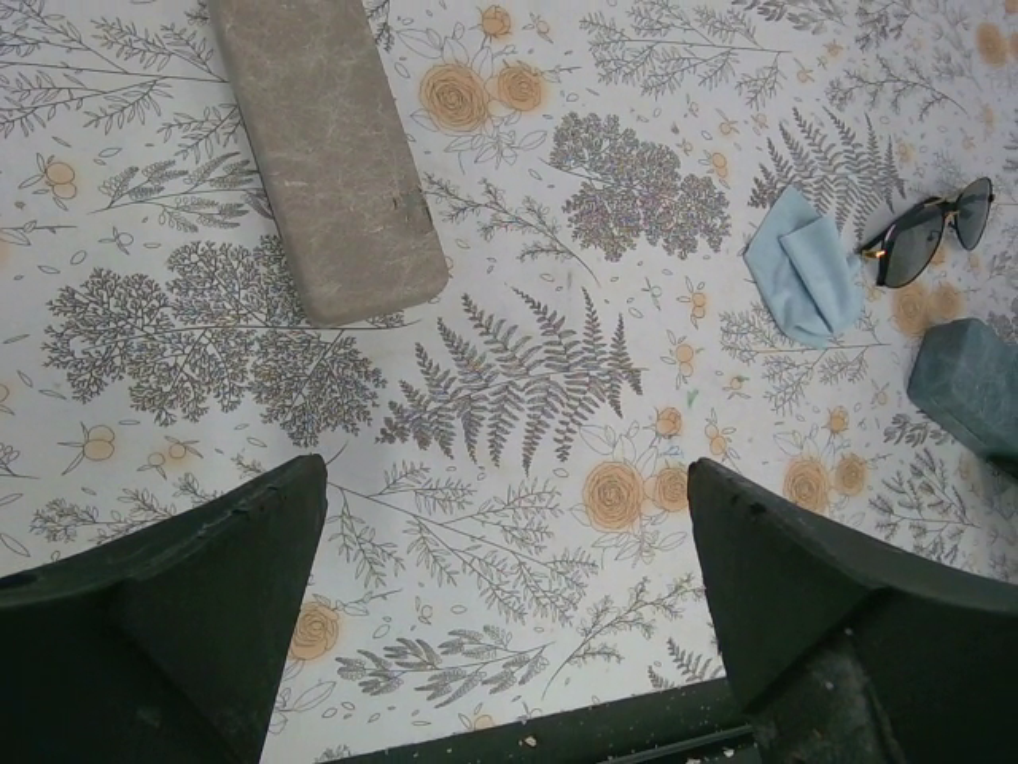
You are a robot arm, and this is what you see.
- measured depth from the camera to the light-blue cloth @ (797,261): 16.2 in
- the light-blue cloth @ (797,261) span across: 3.6 in
